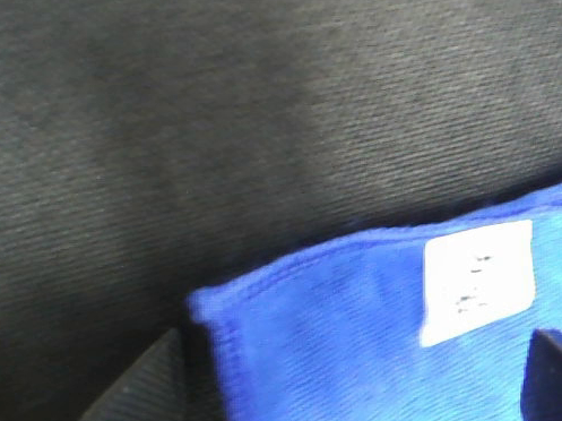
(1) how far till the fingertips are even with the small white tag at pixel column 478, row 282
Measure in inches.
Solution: 0.9 in.
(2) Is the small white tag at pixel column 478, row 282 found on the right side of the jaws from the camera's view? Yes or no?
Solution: Yes.
